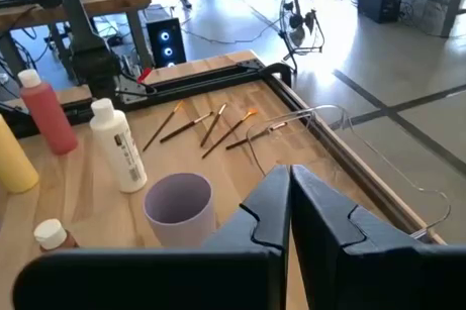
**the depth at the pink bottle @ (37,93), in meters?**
0.551 m

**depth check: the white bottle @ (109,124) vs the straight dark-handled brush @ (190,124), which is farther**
the straight dark-handled brush

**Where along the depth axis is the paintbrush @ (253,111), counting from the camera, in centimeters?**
71.2 cm

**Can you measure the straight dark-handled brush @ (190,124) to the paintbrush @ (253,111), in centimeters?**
13.6 cm

